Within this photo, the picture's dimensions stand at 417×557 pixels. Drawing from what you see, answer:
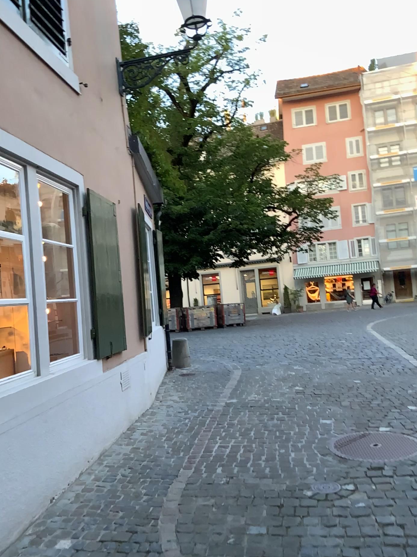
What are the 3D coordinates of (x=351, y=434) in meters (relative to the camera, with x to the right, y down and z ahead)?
(1.18, 1.29, 4.00)

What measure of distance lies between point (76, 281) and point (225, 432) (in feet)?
6.22

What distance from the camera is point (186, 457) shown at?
3842mm

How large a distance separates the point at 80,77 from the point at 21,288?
2.14 m

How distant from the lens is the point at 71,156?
13.1ft

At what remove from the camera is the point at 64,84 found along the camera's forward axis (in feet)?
13.0

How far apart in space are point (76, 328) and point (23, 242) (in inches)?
36.3

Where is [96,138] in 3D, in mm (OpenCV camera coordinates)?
(-1100, -1372, 4687)

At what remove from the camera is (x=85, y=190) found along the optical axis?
4.21m

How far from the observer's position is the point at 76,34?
14.3 feet

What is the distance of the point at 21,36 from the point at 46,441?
272 centimetres

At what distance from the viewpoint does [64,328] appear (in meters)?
3.74

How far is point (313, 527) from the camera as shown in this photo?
2.65m

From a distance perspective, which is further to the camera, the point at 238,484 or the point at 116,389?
the point at 116,389

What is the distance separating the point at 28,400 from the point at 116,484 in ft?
3.05

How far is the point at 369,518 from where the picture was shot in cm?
269

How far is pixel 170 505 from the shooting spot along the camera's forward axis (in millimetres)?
3069

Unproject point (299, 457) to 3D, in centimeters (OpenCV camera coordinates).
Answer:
(69, 135, 365)

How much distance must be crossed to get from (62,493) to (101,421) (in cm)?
91
